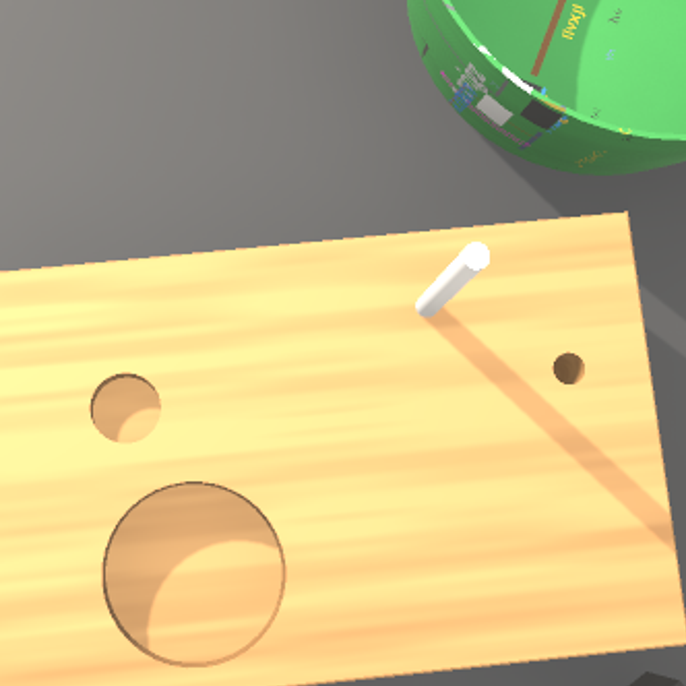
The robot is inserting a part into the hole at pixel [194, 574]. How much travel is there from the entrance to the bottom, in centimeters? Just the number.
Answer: 1.3
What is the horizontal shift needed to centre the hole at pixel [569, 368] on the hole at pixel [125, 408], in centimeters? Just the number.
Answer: 9.6
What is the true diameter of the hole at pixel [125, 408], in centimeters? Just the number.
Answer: 1.5
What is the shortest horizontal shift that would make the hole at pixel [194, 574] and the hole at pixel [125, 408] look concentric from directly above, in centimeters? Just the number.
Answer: 3.8
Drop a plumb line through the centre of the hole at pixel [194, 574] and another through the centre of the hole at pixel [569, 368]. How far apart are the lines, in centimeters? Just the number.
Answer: 9.2
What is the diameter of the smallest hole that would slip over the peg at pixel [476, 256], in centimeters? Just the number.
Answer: 0.5
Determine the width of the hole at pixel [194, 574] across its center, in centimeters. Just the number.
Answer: 3.9
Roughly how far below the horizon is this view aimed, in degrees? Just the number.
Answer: 80
